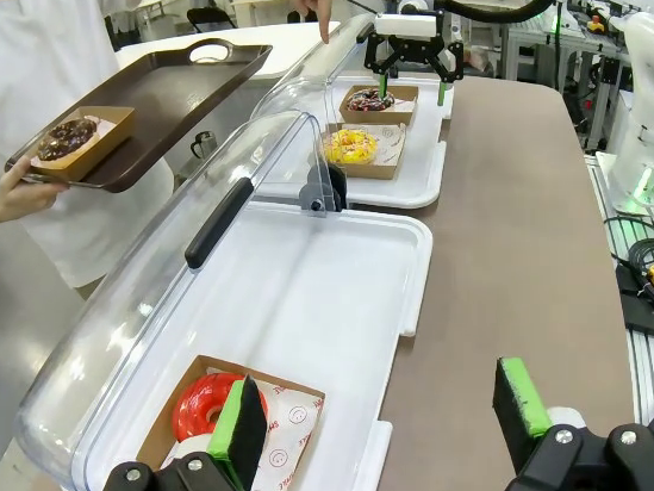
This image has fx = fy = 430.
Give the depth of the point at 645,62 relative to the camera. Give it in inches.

24.9 inches.

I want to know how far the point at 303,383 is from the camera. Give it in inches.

16.6 inches.

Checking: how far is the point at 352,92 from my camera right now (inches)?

33.3 inches.

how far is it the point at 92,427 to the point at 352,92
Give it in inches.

30.7 inches.

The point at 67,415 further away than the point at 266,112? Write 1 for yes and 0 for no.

0

